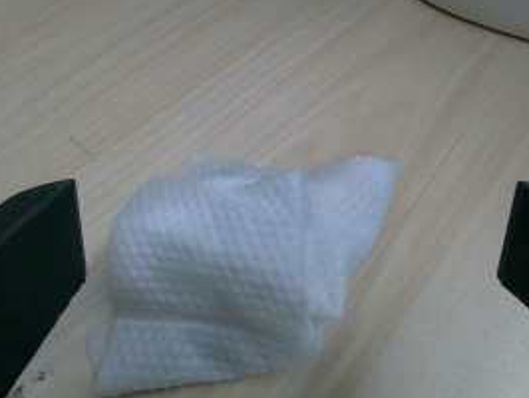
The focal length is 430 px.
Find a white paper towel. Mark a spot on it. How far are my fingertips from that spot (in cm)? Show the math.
Where the fingertips would meet: pixel (289, 194), depth ≈ 11.4 cm
White paper towel: pixel (241, 239), depth ≈ 12.3 cm
Ahead = object depth - fingertip depth = 12.3 - 11.4 = 0.9 cm
Right of the fingertips ≈ -1.3 cm
Down from the fingertips ≈ 1.4 cm
Distance = sqrt(ahead^2 + right^2 + down^2) = sqrt(0.9^2 + (-1.3)^2 + 1.4^2) = 2.1 cm
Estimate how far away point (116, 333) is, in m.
0.133
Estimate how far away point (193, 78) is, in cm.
20.9
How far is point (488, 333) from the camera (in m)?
0.143
